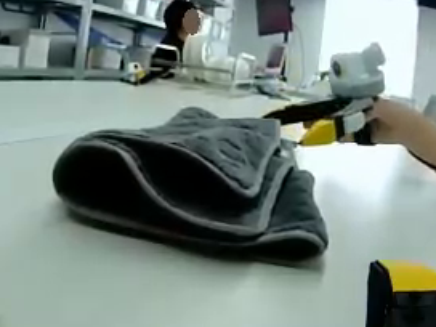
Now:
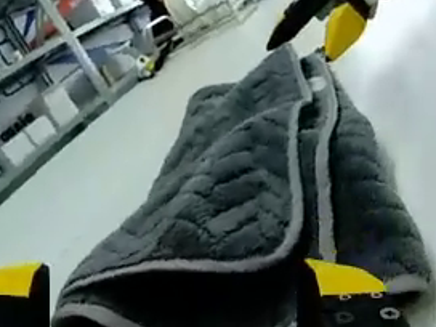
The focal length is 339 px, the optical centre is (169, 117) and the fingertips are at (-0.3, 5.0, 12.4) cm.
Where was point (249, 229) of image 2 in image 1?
[235, 169]
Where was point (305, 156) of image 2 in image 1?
[271, 167]
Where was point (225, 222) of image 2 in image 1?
[223, 159]
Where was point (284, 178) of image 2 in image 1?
[255, 168]
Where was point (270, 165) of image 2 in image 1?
[249, 157]
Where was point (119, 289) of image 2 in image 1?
[145, 150]
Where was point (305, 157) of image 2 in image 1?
[270, 168]
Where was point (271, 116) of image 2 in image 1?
[260, 138]
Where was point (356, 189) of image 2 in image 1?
[295, 195]
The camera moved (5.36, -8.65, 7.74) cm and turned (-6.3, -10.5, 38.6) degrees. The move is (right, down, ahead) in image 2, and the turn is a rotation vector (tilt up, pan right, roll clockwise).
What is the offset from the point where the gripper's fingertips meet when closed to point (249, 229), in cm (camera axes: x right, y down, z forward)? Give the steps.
Match in image 1: (235, 169)
Lens distortion: small
With the camera's turn undone = (235, 169) rotated by (6.3, 10.5, -38.6) degrees = (305, 60)
Disparity in y = 60 − 229 = -169 px
Pixels from centre = 60 − 117 = -57 px
Depth = (focal length × move down − pixels from centre × move ahead) / disparity = (339 × (-8.65) − (-57) × 7.74) / (-169) = (-2932.35 − (-441.18)) / (-169) = -2491.17 / (-169) = 14.7 cm
Right of the camera ≈ 3.7 cm
Down from the camera ≈ 5.1 cm
From the fingertips = (right, down, depth) − fingertips = (3.7, 5.1, 14.7) − (-0.3, 5.0, 12.4) = (4.0, 0.1, 2.3) cm
Between the fingers? no
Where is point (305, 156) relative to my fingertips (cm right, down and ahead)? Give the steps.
Match in image 1: (271, 167)
Lens distortion: significant, but it mostly cancels in the depth
With the camera's turn undone = (271, 167) rotated by (6.3, 10.5, -38.6) degrees = (337, 33)
Disparity in y = 33 − 156 = -123 px
Pixels from centre = 33 − 117 = -84 px
Depth = (focal length × move down − pixels from centre × move ahead) / disparity = (339 × (-8.65) − (-84) × 7.74) / (-123) = (-2932.35 − (-650.16)) / (-123) = -2282.19 / (-123) = 18.6 cm
Right of the camera ≈ 7.9 cm
Down from the camera ≈ 2.2 cm
From the fingertips = (right, down, depth) − fingertips = (7.9, 2.2, 18.6) − (-0.3, 5.0, 12.4) = (8.2, -2.8, 6.2) cm
Between the fingers? no
